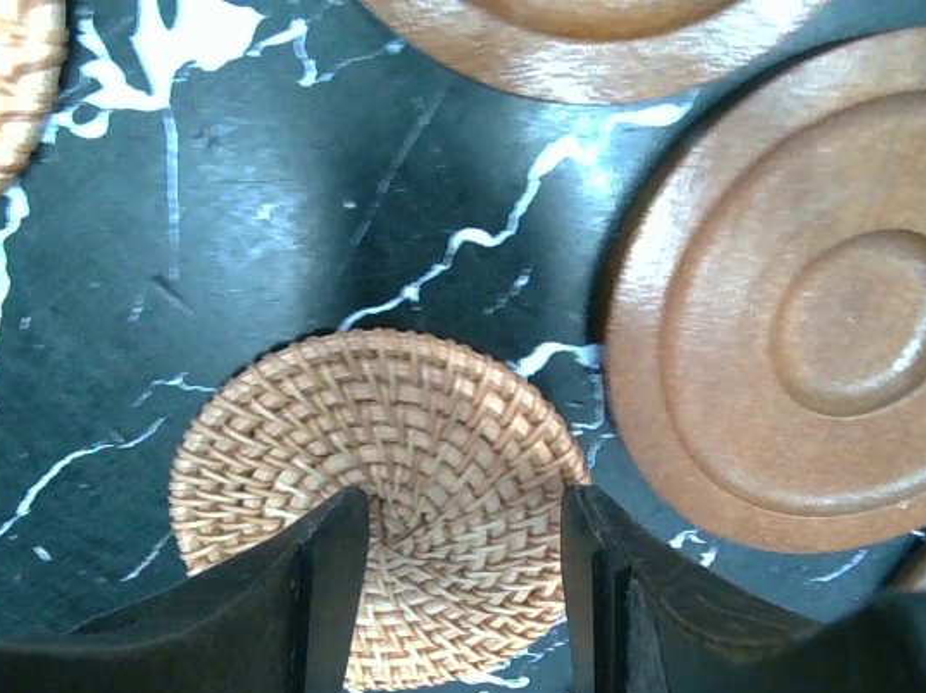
Relative to my fingertips, how far to the side is the ringed wooden coaster located at x=832, y=311?
A. right by 7.7 cm B. left by 7.7 cm
Answer: A. right by 7.7 cm
Quick one: depth of the ringed wooden coaster located at x=832, y=311?
A. 13.9 cm B. 8.0 cm C. 24.2 cm D. 4.6 cm
Answer: A. 13.9 cm
How deep is the woven coaster located at x=463, y=461 relative to the fingertips, in the gripper's pointing direction? Use centimeters.
Answer: 0.6 cm
